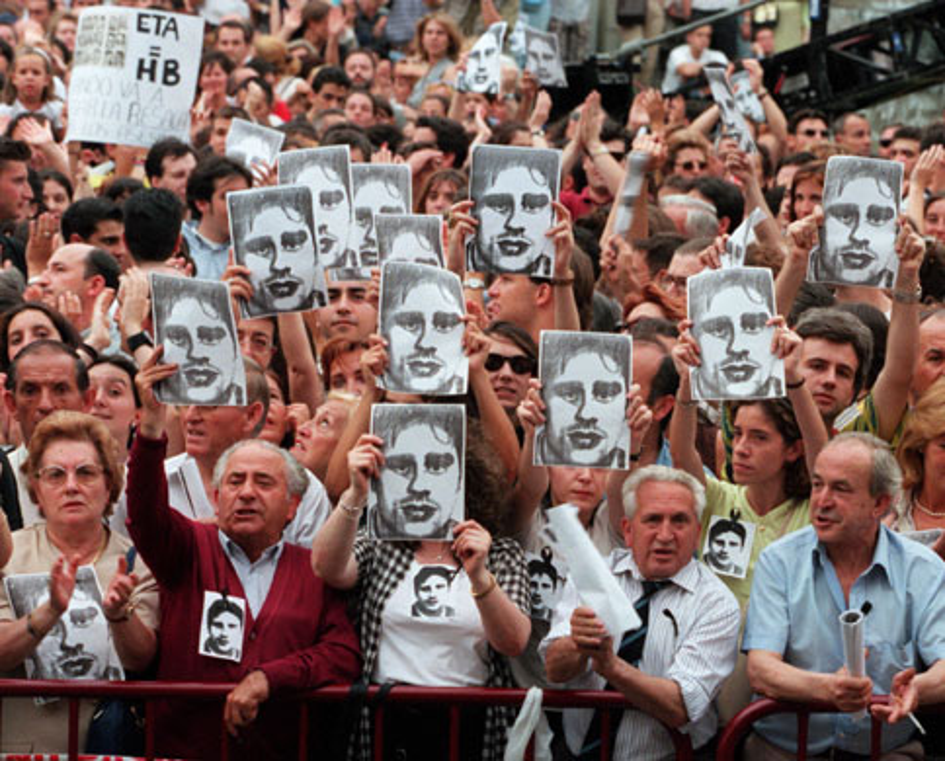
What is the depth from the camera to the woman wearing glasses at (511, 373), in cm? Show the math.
Edge pixels: (516, 326), (514, 425)
Actual span across the view: about 36.3 cm
Span in pixels = sqrt((516 - 514)^2 + (425 - 326)^2) = 99 px
Focal length: about 3470 px
Distance from the camera = focal length * actual span / span in pixels = 3470 * 36.3 / 99 = 1272.3 cm
